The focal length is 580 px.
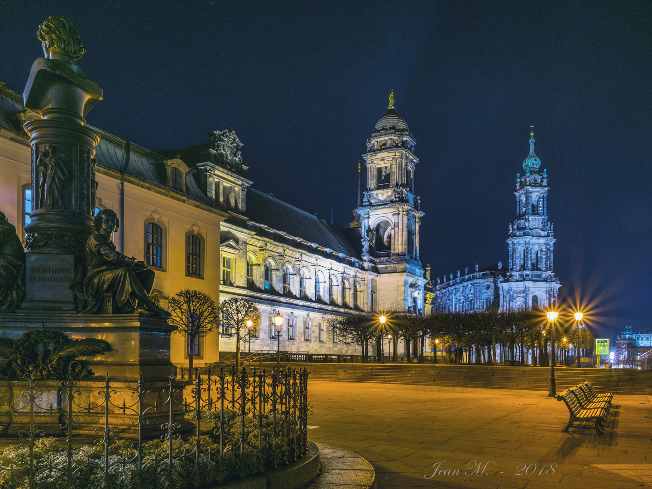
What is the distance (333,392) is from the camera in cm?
2484

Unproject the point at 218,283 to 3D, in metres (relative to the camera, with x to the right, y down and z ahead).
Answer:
(-7.55, 2.72, 40.76)

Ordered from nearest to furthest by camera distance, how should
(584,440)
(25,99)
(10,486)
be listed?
1. (10,486)
2. (25,99)
3. (584,440)

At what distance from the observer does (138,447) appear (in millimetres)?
5465

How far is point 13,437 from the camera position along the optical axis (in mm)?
6960

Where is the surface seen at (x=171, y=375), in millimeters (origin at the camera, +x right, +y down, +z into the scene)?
(-1538, 1304, 5797)

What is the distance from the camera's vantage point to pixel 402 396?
23620 mm

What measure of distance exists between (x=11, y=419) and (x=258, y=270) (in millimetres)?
46099

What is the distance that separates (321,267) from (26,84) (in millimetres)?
57575

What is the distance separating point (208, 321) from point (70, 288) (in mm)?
27417

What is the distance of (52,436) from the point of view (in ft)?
23.3

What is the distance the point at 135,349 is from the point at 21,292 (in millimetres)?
2009

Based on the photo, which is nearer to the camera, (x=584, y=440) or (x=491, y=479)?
(x=491, y=479)

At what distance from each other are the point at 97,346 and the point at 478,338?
44.9 meters

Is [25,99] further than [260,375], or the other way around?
[25,99]

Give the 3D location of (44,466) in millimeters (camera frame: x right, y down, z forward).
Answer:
(-2624, 2069, 5429)

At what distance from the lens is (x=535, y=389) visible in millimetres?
29597

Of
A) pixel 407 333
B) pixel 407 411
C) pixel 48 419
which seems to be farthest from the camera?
pixel 407 333

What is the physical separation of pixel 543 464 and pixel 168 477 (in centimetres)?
615

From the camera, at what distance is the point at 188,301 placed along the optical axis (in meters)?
33.1

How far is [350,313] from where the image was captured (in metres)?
69.3

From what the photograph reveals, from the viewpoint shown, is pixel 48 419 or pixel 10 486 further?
pixel 48 419

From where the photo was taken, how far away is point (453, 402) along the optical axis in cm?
2080
